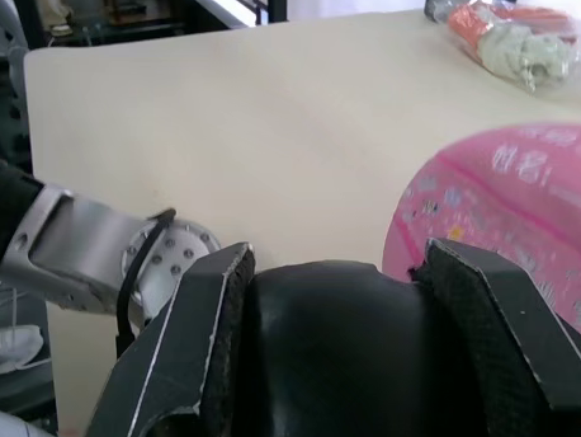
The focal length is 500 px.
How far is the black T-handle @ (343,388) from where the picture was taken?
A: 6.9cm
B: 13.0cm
A
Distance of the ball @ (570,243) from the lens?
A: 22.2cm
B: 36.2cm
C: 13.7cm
A
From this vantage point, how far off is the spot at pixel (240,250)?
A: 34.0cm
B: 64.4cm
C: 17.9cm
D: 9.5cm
D
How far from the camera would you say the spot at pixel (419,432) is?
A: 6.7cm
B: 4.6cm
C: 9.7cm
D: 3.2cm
A
